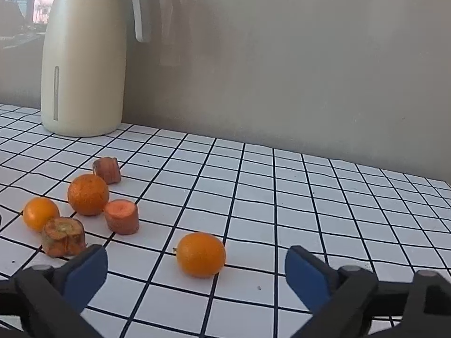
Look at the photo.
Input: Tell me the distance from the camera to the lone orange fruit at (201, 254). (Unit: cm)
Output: 24.9cm
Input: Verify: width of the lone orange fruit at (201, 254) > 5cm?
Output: no
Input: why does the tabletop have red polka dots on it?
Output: it doesn't, it's white with black grid lines
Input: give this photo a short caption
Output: gripper reaching toward a small orange fruit
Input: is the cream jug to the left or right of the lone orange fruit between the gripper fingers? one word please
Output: left
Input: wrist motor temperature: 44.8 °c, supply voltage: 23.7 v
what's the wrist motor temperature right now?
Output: the wrist motor is at 44.8 °c.
